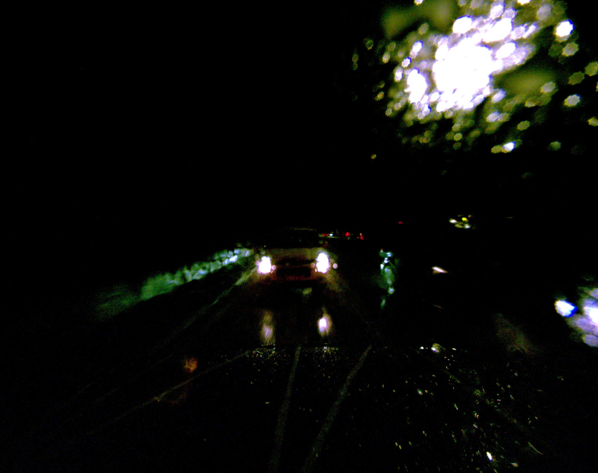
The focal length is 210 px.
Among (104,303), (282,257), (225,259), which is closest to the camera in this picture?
(104,303)

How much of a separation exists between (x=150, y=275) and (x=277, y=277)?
263cm

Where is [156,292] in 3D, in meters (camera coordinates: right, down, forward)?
(-2.97, 1.12, 4.36)

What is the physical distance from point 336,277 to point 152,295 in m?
5.55

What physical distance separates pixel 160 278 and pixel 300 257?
10.5 feet

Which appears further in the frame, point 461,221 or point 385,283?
point 461,221

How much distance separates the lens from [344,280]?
23.8ft

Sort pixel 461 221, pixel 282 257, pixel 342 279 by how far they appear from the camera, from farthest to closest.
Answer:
1. pixel 461 221
2. pixel 342 279
3. pixel 282 257

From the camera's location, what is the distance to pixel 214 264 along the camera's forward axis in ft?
24.9

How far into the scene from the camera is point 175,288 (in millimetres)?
5056

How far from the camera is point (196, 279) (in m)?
6.09

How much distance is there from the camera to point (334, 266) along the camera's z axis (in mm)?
10501

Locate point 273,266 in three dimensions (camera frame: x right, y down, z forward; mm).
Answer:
(-633, 666, 5085)

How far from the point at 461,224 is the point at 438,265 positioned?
85.4 m

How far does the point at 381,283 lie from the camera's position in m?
5.50

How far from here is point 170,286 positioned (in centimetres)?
490

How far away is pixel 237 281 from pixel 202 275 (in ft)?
3.77

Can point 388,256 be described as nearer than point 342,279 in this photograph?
Yes

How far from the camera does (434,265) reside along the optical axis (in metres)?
3.02

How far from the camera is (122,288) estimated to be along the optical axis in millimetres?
3640

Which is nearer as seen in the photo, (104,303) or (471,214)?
(104,303)

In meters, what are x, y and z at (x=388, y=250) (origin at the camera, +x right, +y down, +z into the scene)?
(2.19, 0.28, 5.22)

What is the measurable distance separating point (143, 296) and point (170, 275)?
93 centimetres
